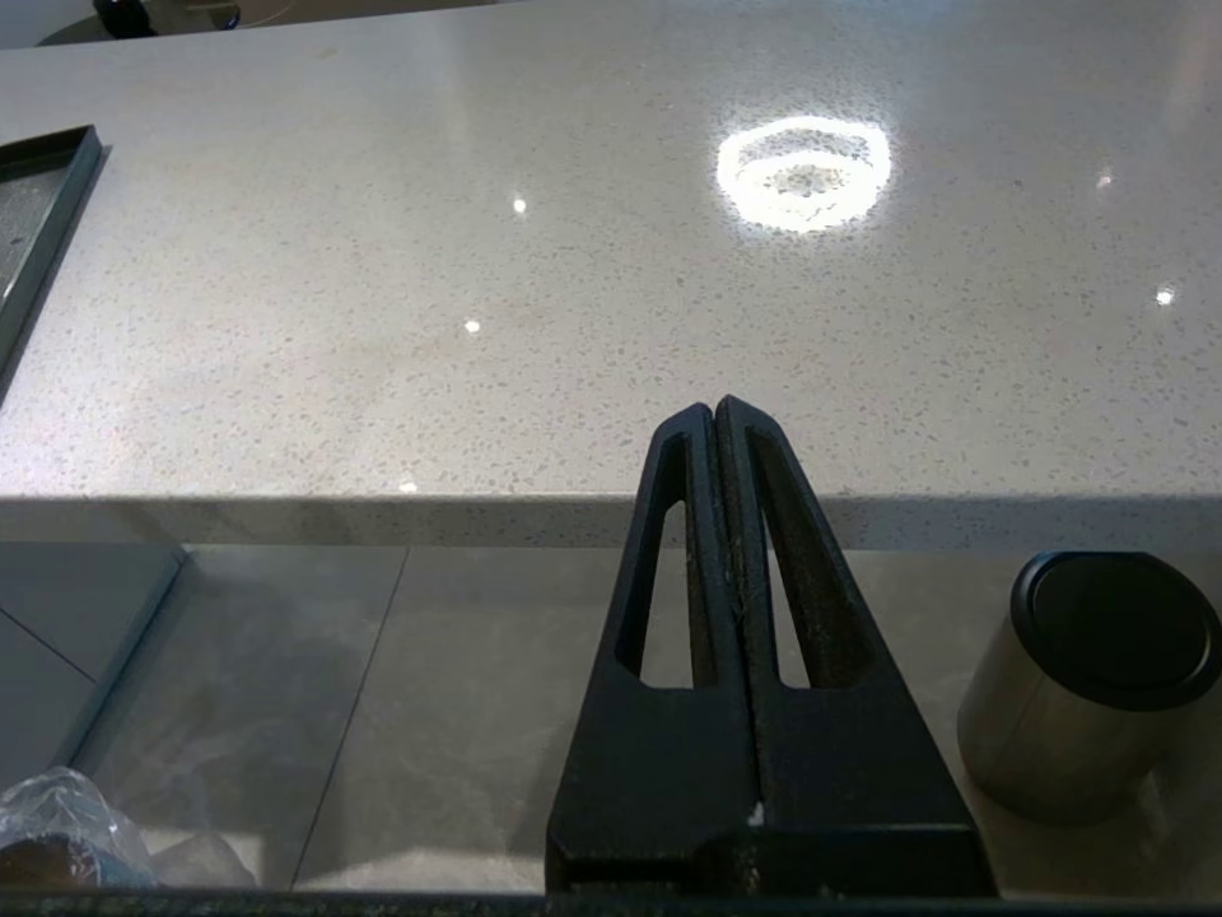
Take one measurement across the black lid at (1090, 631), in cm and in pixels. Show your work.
Physical size ≈ 20.0 cm
Edge pixels: (1016, 631), (1221, 631)
Apparent size = 1221 - 1016 = 205 px
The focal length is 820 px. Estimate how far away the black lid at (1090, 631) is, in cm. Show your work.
Distance from the camera = focal length * physical size / apparent size = 820 * 20.0 / 205 = 80.0 cm
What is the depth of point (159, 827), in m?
1.091
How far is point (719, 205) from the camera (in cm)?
47.8
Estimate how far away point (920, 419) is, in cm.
34.9
